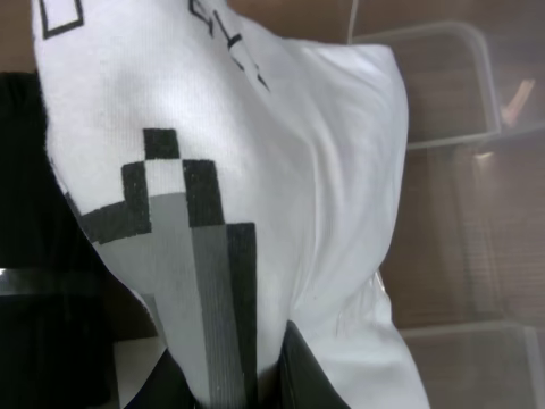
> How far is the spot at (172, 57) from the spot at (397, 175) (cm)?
Approximately 16.0cm.
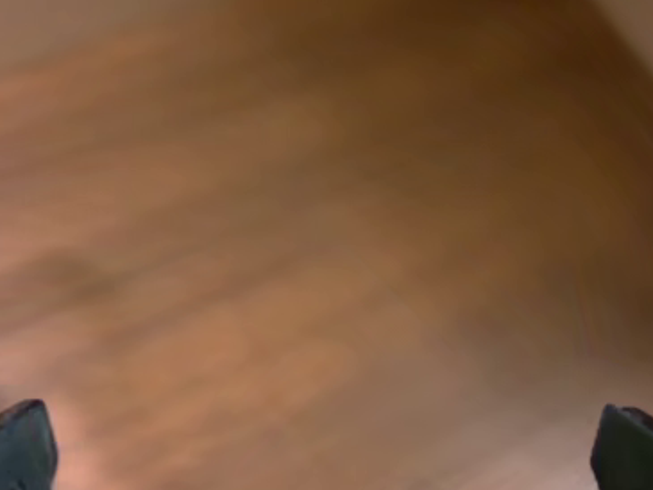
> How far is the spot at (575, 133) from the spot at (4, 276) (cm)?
Approximately 53.7cm.
